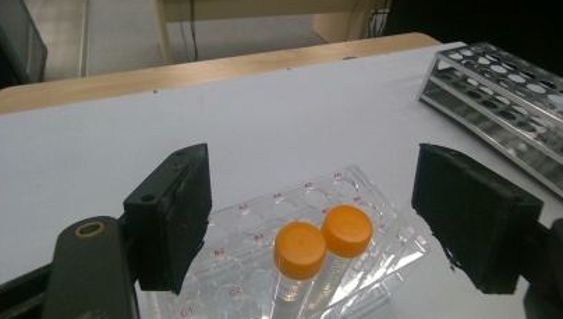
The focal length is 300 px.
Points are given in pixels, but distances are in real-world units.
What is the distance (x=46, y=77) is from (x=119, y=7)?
1113mm

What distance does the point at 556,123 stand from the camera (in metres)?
0.299

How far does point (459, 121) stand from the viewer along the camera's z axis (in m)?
0.404

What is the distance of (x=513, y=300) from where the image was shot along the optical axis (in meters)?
0.236

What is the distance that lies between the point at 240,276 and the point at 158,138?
22.3 centimetres

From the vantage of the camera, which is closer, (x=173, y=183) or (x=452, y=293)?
(x=173, y=183)

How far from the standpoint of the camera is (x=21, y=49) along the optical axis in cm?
130.1

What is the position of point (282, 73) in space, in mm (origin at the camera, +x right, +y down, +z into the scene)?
(1, -131, 460)

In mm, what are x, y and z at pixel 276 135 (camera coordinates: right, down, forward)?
(-6, -28, 355)

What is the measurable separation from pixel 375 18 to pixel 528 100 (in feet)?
5.417

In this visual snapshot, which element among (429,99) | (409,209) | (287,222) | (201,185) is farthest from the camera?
(429,99)

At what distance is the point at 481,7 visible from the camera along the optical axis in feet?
3.238

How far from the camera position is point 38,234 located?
241 mm

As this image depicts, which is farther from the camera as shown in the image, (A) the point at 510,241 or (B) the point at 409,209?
(B) the point at 409,209

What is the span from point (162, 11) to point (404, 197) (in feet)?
4.768

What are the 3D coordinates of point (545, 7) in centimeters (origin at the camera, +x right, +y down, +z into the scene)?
(72.1, -41.5, 82.2)

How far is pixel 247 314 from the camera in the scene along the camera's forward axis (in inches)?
5.81

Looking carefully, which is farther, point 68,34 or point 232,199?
point 68,34

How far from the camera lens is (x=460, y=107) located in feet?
1.287

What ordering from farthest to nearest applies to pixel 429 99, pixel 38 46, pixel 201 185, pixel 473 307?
pixel 38 46 → pixel 429 99 → pixel 473 307 → pixel 201 185

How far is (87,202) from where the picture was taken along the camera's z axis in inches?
10.48

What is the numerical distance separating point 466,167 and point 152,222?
0.260ft

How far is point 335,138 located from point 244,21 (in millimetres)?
2192
